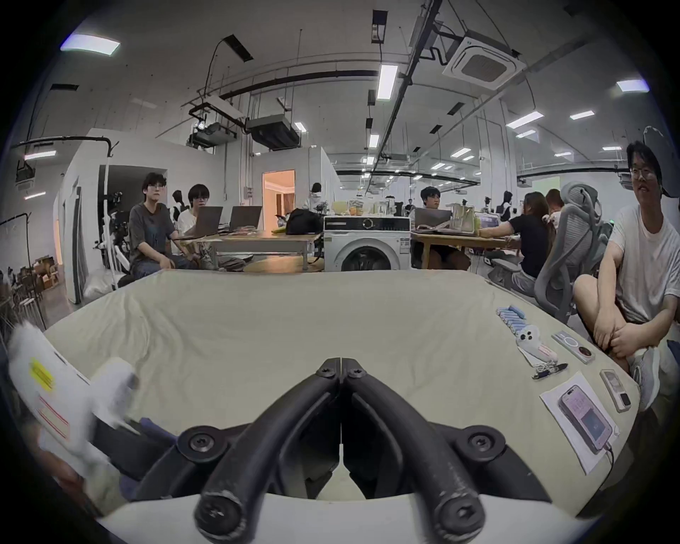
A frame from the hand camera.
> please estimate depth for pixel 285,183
6.1 m
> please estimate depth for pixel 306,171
5.8 m
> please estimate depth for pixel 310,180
5.8 m
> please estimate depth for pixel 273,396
0.3 m
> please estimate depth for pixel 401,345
0.4 m
